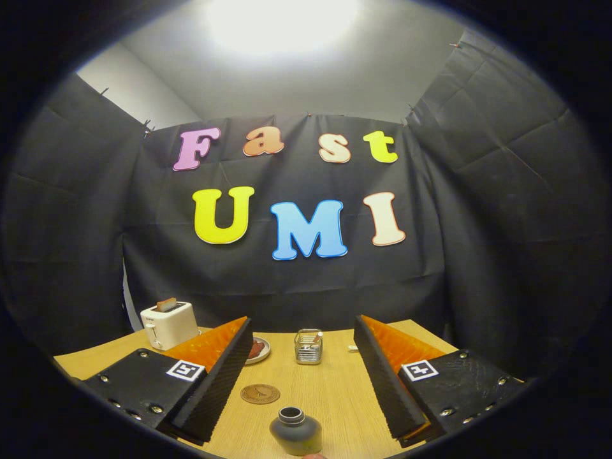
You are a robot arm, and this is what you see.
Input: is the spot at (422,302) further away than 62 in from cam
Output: nope
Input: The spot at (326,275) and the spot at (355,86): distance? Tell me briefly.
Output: 80.7 in or so.
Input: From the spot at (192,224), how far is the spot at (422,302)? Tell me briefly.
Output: Somewhere around 45.8 in.
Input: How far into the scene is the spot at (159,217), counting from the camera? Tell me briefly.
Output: Depth: 37.1 in.
